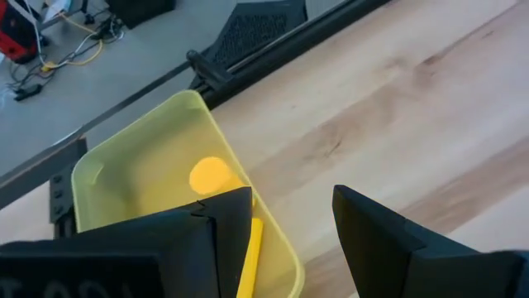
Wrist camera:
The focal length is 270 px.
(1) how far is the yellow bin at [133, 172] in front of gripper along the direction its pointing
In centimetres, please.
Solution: 15.9 centimetres.
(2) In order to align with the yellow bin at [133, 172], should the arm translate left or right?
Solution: Left.
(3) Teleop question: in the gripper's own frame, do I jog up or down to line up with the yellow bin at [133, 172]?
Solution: Down.
